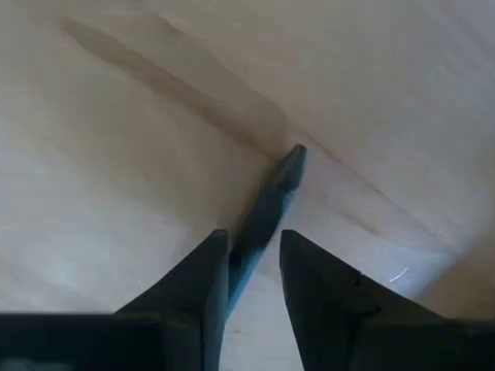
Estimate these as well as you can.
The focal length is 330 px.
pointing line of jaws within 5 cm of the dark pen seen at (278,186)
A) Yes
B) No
A
